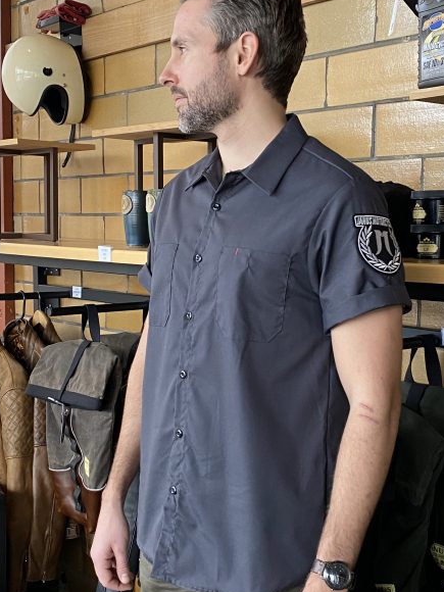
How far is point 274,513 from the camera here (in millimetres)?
1284

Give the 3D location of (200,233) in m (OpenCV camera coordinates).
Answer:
(-0.04, -0.11, 1.40)

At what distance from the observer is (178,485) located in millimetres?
1359

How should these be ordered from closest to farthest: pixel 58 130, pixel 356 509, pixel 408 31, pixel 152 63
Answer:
pixel 356 509
pixel 408 31
pixel 152 63
pixel 58 130

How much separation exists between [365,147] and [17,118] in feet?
6.10

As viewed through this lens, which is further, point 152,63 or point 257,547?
point 152,63

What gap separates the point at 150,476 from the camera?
4.62 feet

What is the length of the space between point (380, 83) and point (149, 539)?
1.17m

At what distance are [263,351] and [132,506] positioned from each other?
36.7 inches

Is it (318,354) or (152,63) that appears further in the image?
(152,63)

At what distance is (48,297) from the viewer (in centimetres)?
257

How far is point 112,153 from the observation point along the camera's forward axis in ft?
9.23

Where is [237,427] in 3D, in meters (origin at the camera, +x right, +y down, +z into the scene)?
(0.02, 0.21, 1.29)

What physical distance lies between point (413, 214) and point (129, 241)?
0.87 meters

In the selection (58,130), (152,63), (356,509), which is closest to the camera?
(356,509)

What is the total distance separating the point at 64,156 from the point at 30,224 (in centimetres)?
37

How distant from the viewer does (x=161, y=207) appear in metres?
1.58

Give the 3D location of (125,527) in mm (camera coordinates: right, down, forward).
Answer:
(-186, 444, 1576)

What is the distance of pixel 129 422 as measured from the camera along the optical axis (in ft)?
5.28

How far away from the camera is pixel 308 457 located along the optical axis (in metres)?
1.29

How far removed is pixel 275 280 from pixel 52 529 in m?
1.73

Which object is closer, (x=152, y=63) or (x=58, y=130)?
(x=152, y=63)

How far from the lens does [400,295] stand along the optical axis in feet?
4.06
